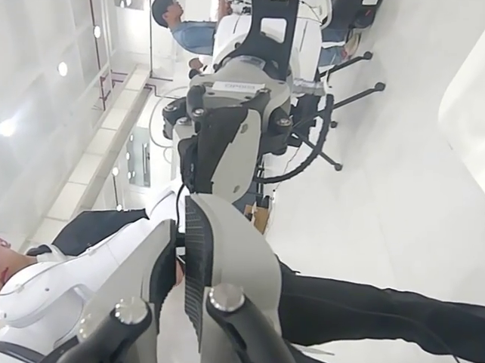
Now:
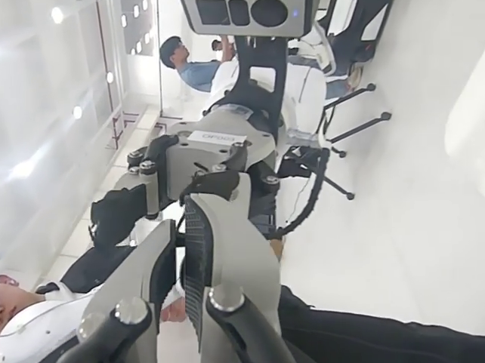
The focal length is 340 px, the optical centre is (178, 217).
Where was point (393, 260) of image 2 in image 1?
[373, 230]
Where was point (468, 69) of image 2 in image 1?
[464, 41]
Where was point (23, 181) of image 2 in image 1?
[6, 140]
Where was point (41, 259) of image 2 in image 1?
[28, 222]
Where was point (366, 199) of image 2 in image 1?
[354, 170]
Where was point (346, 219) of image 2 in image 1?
[333, 187]
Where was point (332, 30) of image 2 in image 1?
out of view
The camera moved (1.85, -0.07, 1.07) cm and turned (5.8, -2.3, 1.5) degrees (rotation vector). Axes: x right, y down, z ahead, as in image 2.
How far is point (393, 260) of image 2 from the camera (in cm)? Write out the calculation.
Match in image 1: (373, 230)
Lens distortion: small
Without the rotation = (373, 230) rotated by (-5.8, 2.3, -1.5) degrees = (394, 260)
Disparity in x = 394 - 393 = 1 px, too small to triangulate
Estimated depth ~ 188.8 cm
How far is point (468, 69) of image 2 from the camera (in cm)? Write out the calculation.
Match in image 1: (464, 41)
Lens distortion: small
Without the rotation = (464, 41) rotated by (-5.8, 2.3, -1.5) degrees = (469, 70)
Disparity in x = 469 - 468 = 1 px, too small to triangulate
Estimated depth ~ 148.7 cm
